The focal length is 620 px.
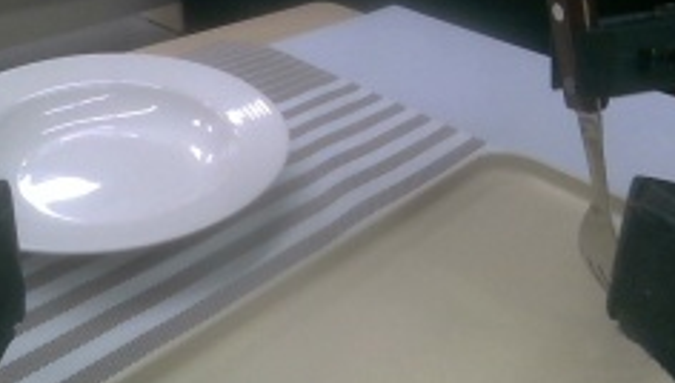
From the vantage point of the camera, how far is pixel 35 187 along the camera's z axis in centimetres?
33.6

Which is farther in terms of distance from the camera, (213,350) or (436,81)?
(436,81)

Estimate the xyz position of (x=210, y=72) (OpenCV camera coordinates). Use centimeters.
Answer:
(-8.8, -8.2, 41.9)

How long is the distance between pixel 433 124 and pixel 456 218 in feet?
0.395

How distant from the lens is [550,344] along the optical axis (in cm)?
30.1

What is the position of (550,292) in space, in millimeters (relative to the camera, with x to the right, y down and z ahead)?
(105, 50, 331)

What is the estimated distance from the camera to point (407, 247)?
0.343 metres

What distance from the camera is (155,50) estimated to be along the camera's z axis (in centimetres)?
57.1

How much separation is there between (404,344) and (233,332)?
77 mm

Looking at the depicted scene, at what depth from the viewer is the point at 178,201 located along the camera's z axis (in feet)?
1.097

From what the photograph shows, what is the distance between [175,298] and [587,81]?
0.644ft

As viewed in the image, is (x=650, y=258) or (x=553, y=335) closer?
(x=650, y=258)

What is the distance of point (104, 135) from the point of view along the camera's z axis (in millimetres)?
387

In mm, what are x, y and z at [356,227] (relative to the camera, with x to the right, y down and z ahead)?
(9, 20, 354)

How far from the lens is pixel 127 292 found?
0.949 ft

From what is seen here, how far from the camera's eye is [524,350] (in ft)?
0.970

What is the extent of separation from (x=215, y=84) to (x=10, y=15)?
4.243ft

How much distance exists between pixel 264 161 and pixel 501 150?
0.617 ft

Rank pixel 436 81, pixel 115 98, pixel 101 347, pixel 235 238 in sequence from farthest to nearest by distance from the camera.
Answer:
pixel 436 81 → pixel 115 98 → pixel 235 238 → pixel 101 347

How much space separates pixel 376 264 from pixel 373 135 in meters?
0.140

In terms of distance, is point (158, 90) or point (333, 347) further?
point (158, 90)

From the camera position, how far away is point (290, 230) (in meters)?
0.346

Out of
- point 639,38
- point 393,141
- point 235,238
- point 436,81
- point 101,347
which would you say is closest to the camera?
point 639,38
